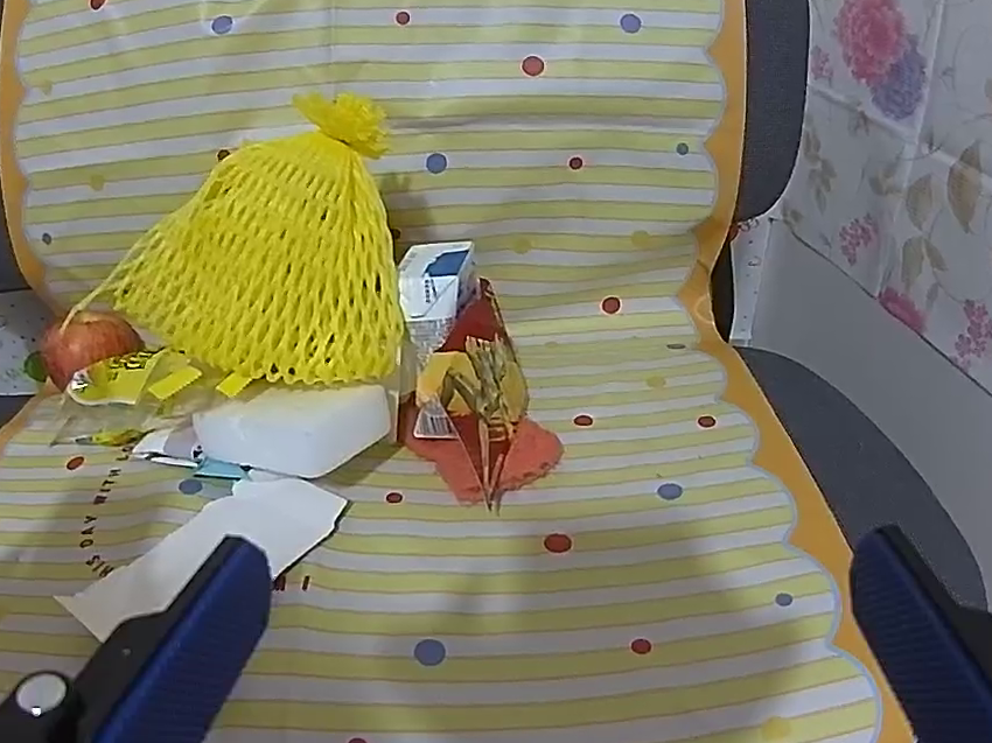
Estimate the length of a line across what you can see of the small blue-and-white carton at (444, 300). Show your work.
True size ~ 4.1 cm
Endpoints: (402, 306), (474, 296)
Size in pixels = sqrt((474 - 402)**2 + (306 - 296)**2) = 73 px
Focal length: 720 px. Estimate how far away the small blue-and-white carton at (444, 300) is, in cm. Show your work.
Distance = focal length * true size / size in pixels = 720 * 4.1 / 73 = 40.4 cm
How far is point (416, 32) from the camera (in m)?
0.456
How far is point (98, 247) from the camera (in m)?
0.468
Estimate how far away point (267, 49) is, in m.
0.433
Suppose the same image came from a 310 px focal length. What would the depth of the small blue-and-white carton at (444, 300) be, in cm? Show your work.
Distance = focal length * true size / size in pixels = 310 * 4.1 / 73 = 17.4 cm
